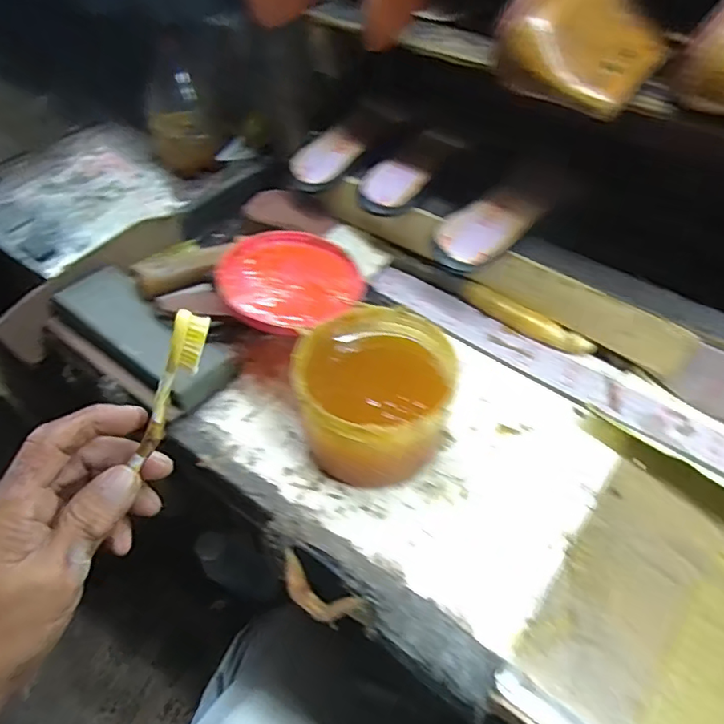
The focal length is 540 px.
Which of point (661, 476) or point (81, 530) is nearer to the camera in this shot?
point (81, 530)

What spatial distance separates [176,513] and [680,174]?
0.966m

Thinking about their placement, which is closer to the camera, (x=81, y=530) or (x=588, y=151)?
(x=81, y=530)

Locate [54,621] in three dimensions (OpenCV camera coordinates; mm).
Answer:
(-153, 129, 269)

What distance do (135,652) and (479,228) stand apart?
3.176 ft

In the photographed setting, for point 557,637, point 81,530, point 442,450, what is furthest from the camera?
point 442,450

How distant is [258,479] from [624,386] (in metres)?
0.333

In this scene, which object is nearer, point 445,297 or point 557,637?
point 557,637

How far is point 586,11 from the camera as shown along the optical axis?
0.323 metres

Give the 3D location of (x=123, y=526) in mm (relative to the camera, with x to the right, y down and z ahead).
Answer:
(-146, 100, 330)

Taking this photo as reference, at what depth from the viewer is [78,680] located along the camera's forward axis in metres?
0.955

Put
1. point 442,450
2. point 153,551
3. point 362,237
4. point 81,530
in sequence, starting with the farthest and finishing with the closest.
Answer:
point 153,551 → point 362,237 → point 442,450 → point 81,530

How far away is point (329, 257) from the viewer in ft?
1.546

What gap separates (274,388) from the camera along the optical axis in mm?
485

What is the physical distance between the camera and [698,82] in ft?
0.982

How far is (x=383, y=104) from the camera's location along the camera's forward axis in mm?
687

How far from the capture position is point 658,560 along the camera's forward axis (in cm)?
38.1

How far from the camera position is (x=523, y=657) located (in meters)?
0.343

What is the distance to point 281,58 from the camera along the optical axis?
0.560m

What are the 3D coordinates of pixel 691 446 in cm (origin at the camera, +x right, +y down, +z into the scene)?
(26.8, 6.9, 44.1)

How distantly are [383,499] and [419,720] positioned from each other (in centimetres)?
68.2

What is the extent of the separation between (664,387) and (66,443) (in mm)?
476

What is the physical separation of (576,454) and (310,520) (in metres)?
0.222
